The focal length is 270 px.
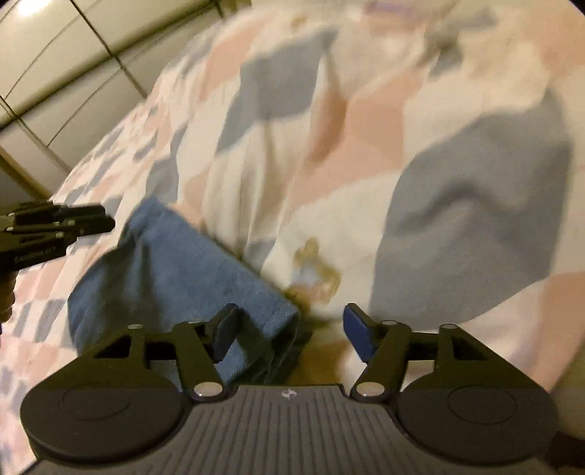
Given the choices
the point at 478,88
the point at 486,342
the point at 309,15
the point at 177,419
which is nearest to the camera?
the point at 177,419

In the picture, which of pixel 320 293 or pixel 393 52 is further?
pixel 393 52

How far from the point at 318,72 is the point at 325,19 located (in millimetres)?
115

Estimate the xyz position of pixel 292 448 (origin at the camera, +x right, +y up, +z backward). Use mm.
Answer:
(1, -36, -40)

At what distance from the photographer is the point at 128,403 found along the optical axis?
45 millimetres

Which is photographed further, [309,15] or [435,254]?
[309,15]

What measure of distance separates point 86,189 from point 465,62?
107.3cm

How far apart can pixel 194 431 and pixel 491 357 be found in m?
0.081

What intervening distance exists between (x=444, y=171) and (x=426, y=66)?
0.529ft

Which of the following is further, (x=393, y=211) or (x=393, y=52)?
(x=393, y=52)

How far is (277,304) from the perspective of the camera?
0.496 ft

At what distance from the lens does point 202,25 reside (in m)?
1.368

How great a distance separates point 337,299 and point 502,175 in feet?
0.492

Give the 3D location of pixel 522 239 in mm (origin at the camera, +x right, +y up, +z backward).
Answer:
(151, 7, -130)

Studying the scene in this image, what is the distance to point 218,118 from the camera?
0.347 meters

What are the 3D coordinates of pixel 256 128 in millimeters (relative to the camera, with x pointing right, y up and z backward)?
(-38, 143, -298)

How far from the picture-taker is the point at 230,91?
0.337 m

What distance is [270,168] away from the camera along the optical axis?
0.281m

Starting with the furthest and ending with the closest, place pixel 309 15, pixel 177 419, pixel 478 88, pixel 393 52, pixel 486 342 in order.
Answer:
1. pixel 309 15
2. pixel 393 52
3. pixel 478 88
4. pixel 486 342
5. pixel 177 419

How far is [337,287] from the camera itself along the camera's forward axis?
0.204 meters

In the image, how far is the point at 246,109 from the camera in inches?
12.31

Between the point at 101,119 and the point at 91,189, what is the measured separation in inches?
51.95

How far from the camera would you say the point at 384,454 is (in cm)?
3.6
